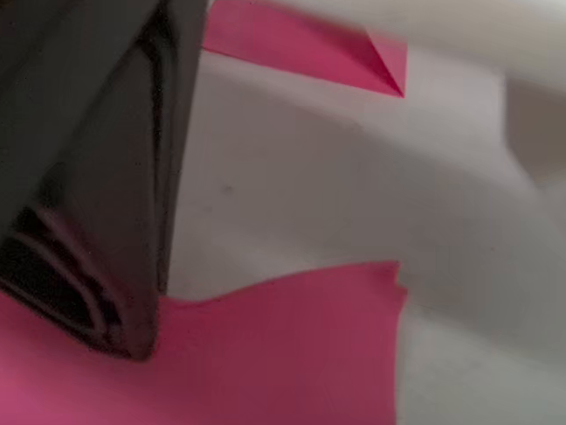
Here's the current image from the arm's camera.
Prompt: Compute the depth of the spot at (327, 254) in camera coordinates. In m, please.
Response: 0.162 m

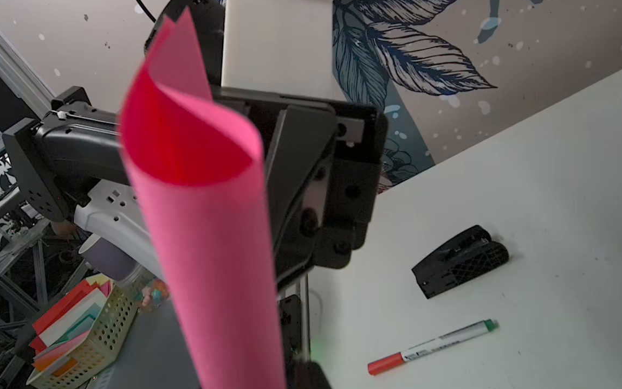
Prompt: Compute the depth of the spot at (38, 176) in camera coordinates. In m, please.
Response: 0.333 m

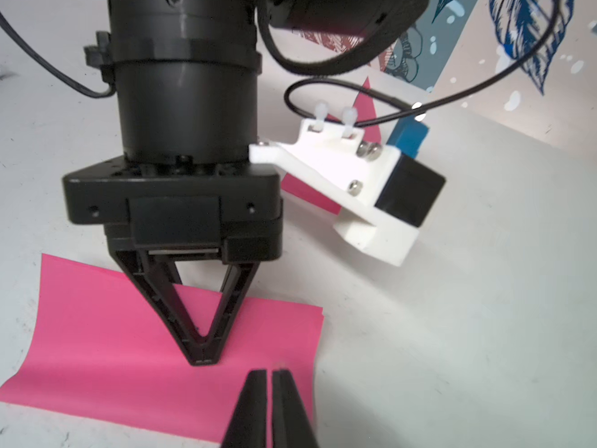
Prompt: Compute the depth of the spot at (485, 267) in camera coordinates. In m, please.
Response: 0.269 m

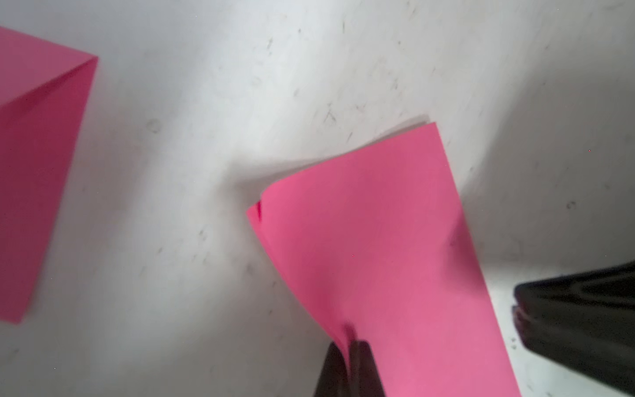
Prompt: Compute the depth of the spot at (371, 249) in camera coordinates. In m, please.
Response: 0.089 m

